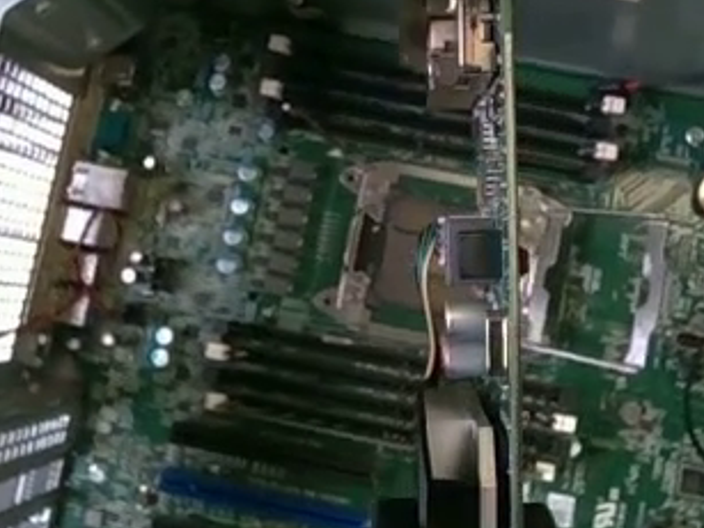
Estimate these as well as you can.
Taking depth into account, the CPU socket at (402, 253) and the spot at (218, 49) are 127 mm apart.
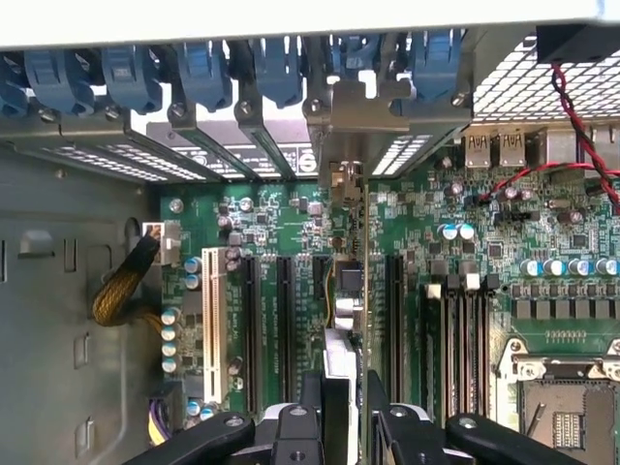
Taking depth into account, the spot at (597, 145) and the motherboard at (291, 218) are 159 mm apart.
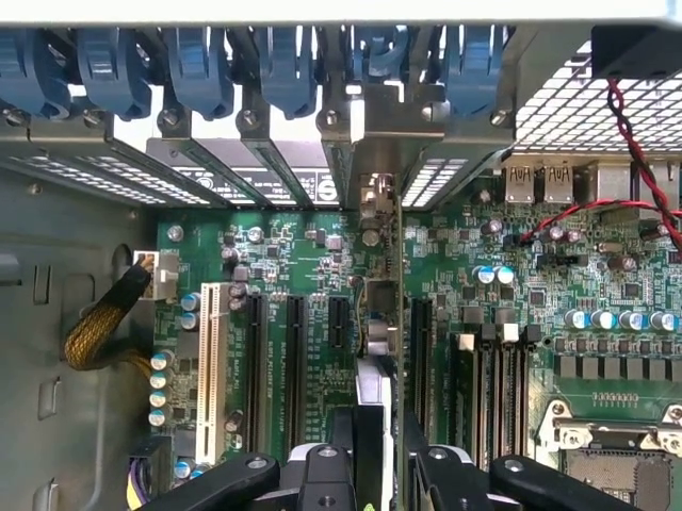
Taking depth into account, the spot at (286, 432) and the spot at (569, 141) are 183 mm apart.
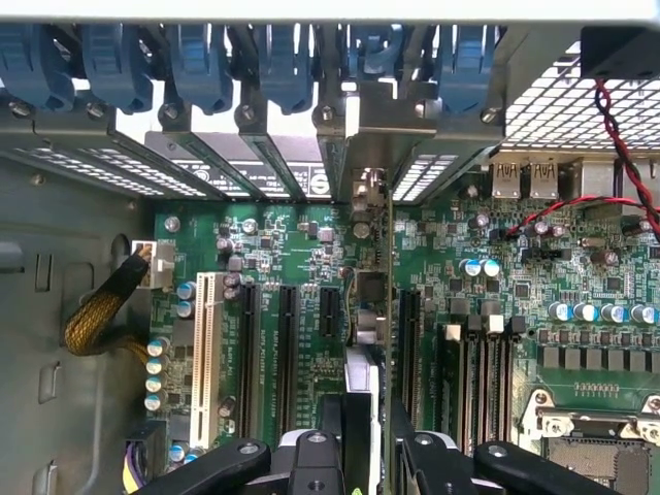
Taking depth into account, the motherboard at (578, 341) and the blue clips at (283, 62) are 199 mm apart.
